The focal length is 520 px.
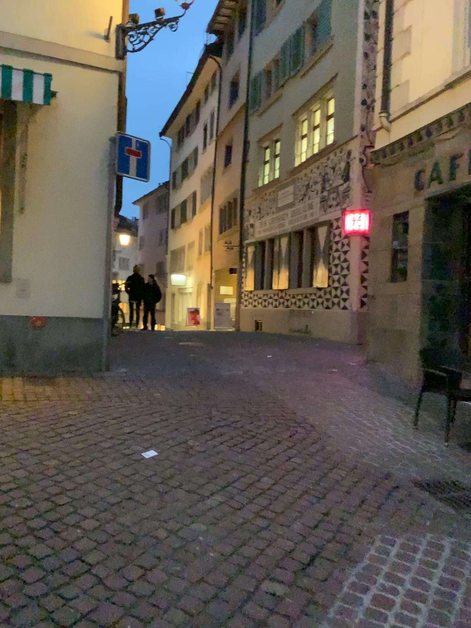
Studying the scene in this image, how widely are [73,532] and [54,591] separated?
463 millimetres

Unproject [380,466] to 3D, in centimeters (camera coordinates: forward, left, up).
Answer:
(403, -113, -123)

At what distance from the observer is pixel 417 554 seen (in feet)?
8.91

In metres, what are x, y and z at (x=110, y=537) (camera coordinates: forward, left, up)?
(2.59, 0.62, -1.15)

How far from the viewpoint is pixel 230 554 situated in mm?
2566

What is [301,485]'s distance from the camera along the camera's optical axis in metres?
3.49

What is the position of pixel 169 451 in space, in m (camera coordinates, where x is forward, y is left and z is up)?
(3.88, 0.49, -1.07)

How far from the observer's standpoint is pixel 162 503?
3.02 metres

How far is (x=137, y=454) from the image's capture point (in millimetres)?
3738

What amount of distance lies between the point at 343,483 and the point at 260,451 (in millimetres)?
730

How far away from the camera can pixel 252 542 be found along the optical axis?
270cm

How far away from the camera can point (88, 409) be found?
4.72 meters

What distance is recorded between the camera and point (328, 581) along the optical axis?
241 cm

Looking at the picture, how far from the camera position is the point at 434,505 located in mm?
3406
